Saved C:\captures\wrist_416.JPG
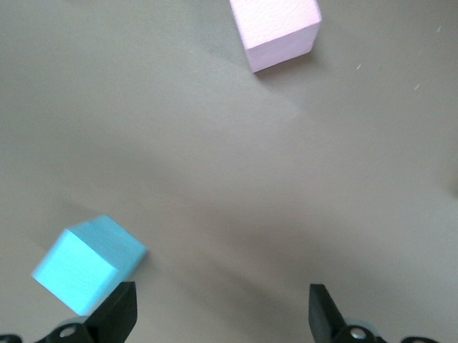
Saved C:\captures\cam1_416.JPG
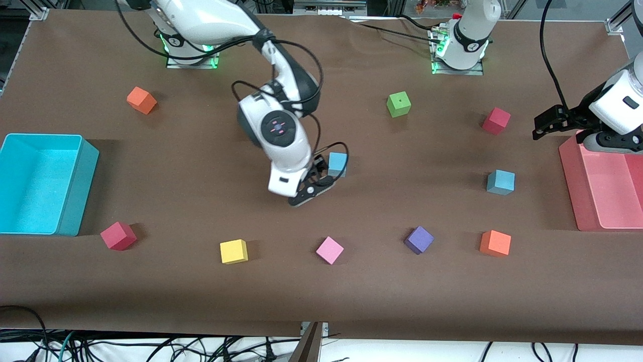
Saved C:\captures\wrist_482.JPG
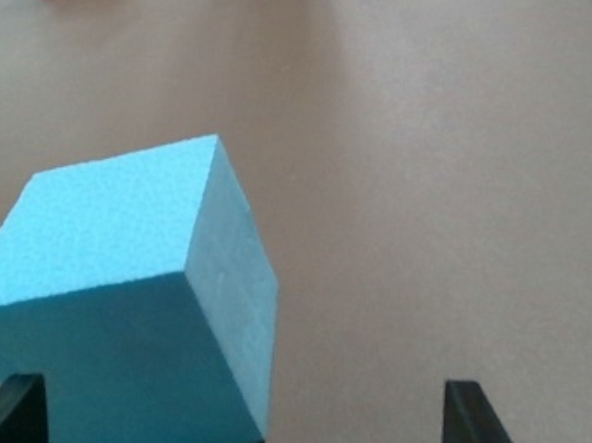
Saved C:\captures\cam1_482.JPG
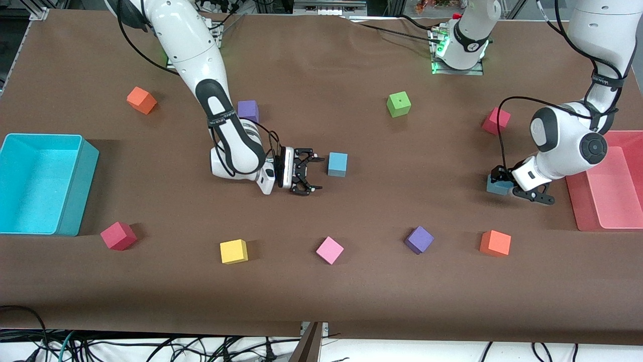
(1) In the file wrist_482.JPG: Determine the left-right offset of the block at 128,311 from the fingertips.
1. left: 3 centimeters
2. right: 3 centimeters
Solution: 1.
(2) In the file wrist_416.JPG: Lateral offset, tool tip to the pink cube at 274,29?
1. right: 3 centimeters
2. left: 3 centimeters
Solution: 1.
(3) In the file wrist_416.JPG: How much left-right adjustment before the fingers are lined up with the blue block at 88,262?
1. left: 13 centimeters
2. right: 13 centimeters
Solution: 1.
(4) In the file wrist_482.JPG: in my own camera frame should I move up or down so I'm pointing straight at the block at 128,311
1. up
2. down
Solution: 1.
